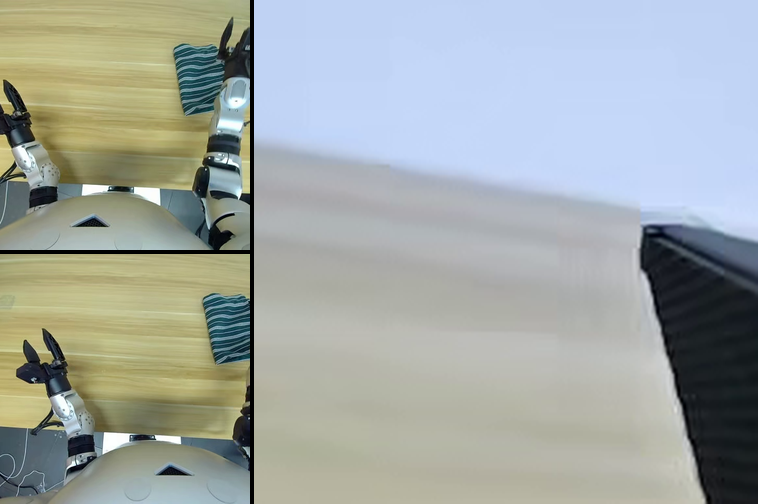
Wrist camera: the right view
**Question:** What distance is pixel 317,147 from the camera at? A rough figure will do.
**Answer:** 54 cm

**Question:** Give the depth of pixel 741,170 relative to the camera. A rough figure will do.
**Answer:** 62 cm

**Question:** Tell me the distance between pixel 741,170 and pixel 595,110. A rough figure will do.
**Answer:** 13 cm

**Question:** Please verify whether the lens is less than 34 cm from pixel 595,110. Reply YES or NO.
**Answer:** NO

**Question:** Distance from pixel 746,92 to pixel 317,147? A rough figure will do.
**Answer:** 31 cm

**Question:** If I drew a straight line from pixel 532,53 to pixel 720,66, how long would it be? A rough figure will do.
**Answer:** 14 cm

